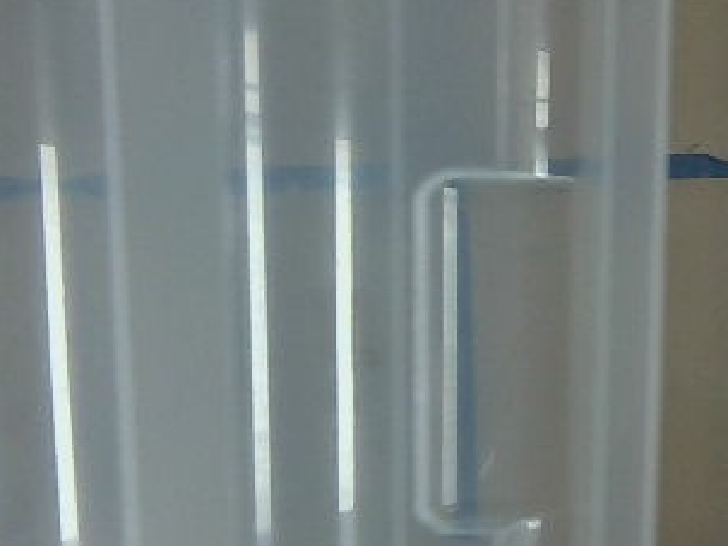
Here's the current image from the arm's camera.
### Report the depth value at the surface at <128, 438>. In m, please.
Roughly 0.46 meters.

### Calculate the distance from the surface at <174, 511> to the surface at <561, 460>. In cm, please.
About 16 centimeters, straight-line.

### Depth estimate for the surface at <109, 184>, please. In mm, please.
Depth: 435 millimeters.

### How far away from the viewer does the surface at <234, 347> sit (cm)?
Approximately 45 centimeters.

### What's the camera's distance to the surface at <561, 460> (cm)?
The surface at <561, 460> sits about 45 centimeters away.

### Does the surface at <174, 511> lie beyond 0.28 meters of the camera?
yes

